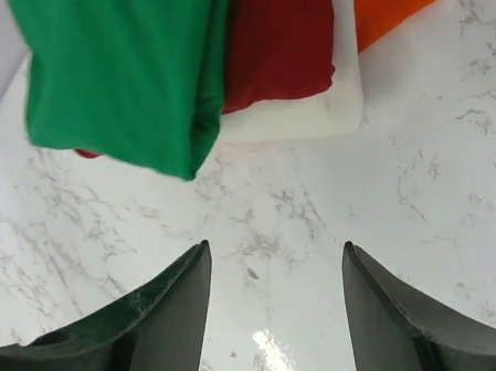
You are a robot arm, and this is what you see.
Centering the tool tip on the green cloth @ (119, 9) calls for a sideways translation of 72 millimeters to the left.
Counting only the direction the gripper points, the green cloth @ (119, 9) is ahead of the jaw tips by 116 millimeters.
